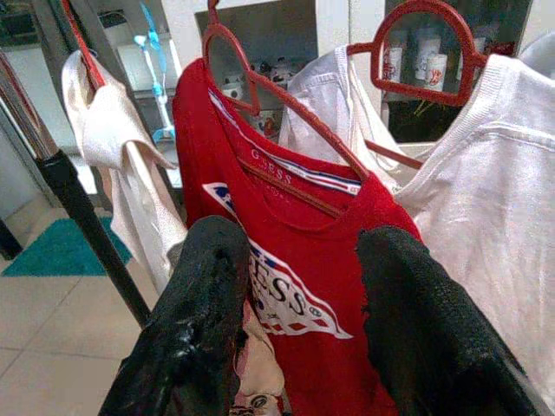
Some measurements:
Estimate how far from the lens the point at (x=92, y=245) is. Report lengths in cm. 43.0 cm.
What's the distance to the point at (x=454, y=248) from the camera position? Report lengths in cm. 23.2 cm.
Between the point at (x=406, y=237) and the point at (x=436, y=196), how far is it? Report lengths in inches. 6.1 in.
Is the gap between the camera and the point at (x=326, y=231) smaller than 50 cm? Yes.
